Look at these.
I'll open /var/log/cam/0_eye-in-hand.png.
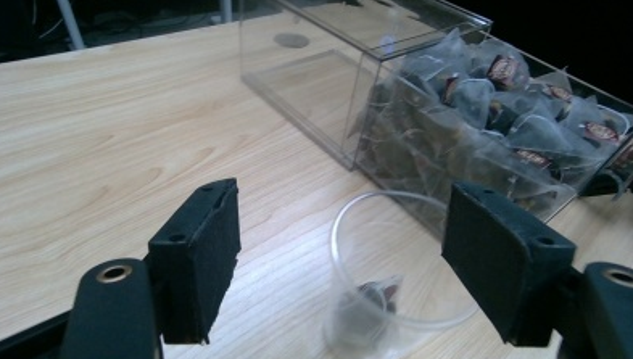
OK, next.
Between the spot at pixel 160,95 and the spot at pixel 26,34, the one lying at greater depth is the spot at pixel 26,34.
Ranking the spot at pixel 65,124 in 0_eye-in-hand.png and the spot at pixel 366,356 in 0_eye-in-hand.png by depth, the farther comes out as the spot at pixel 65,124 in 0_eye-in-hand.png.
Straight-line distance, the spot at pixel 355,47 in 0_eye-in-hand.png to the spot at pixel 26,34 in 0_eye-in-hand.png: 1554 mm.
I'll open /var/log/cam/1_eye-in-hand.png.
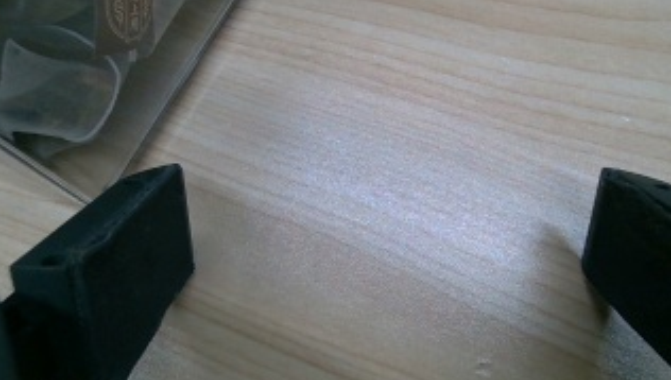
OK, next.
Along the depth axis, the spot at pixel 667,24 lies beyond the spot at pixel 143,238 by 51 mm.
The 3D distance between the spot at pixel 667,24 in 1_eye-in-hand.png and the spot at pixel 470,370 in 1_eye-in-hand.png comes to 110 mm.
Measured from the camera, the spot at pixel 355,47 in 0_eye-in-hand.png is 256 mm away.
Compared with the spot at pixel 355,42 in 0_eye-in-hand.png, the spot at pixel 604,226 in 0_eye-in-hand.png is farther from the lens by 60 mm.
